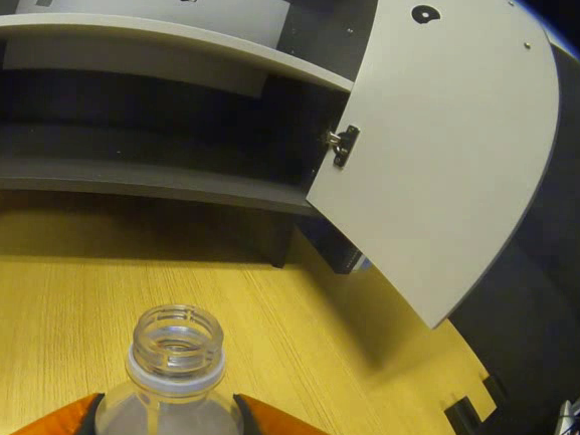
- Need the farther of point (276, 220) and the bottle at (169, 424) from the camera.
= point (276, 220)
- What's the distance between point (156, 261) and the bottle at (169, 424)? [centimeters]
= 28.8
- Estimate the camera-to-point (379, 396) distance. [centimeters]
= 29.4
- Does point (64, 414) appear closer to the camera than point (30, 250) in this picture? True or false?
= true
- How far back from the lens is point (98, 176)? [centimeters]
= 25.9
